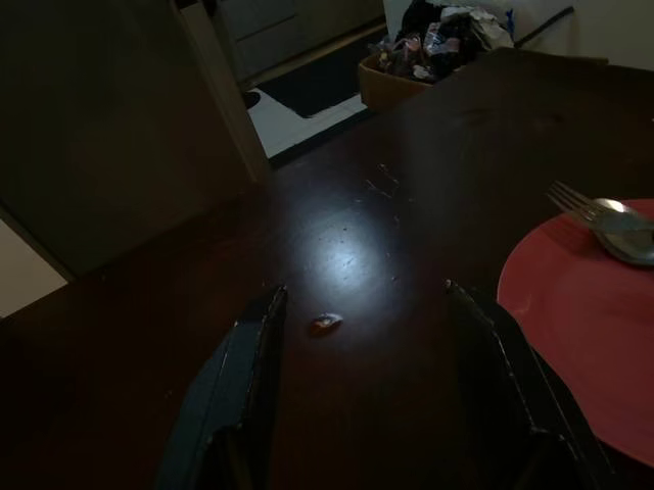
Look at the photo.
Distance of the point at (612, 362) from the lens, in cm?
23 centimeters
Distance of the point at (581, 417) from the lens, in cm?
7 centimeters
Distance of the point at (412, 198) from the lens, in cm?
41 centimeters
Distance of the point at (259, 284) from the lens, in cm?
37 centimeters
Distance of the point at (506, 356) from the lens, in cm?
8 centimeters
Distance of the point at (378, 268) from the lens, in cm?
35 centimeters
